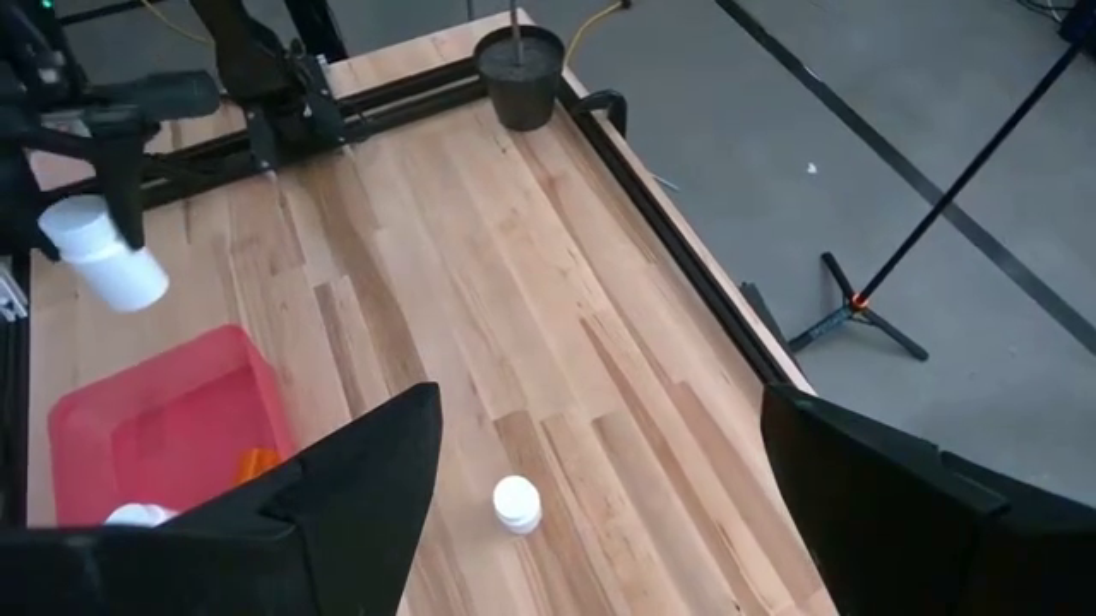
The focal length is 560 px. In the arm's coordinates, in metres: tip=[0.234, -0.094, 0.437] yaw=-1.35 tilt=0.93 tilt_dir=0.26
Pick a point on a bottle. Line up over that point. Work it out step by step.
Bottle: pixel (105, 257)
Going straight down, the gripper lands at: (600, 602)
Offset right in the image ≈ -0.299 m
Offset up in the image ≈ 0.165 m
Image right, in the arm's axes = (cos(yaw), sin(yaw)) = (cos(-1.35), sin(-1.35)) = (0.219, -0.976)
Image up, in the arm's axes = (-sin(yaw), cos(yaw)) = (0.976, 0.219)
Move = offset right * image right + offset up * image up = -0.299 * (0.219, -0.976) + 0.165 * (0.976, 0.219) = (0.096, 0.328) m
Goal = tip + move = (0.234, -0.094) + (0.096, 0.328) = (0.330, 0.234) m
Length of the move = sqrt(0.096^2 + 0.328^2) = 0.342 m
Already lined up (within 0.02 m)? 0.342 >= 0.02, so no
